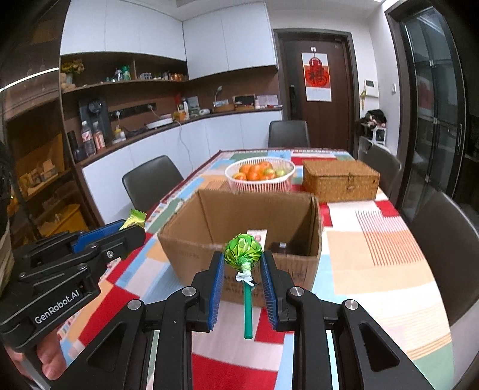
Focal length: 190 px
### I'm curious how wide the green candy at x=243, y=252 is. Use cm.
2.2 centimeters

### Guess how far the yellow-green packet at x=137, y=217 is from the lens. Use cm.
13.3 centimeters

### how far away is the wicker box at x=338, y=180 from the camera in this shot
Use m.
0.505 meters

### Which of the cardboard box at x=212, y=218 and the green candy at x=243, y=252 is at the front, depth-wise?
the green candy

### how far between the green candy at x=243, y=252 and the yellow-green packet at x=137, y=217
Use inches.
3.6 inches

